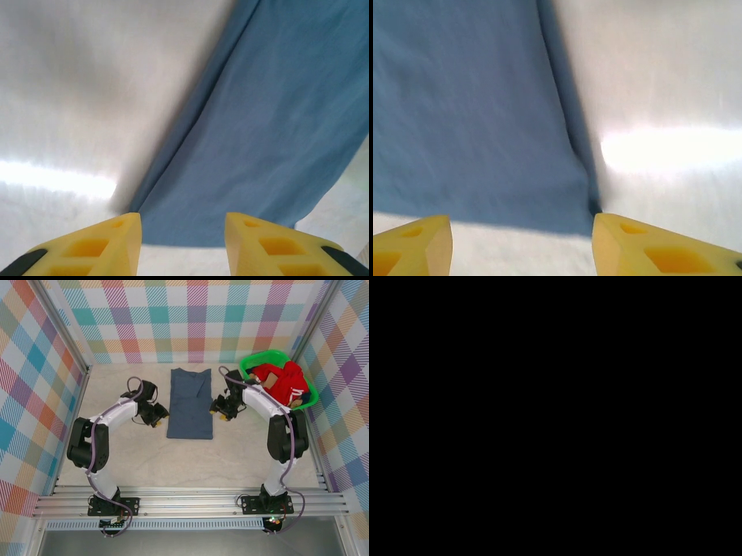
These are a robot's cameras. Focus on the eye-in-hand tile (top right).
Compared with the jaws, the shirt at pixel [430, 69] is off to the left.
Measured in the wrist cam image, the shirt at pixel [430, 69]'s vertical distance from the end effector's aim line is 0.01 m up.
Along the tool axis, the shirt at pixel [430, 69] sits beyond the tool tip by 0.12 m.
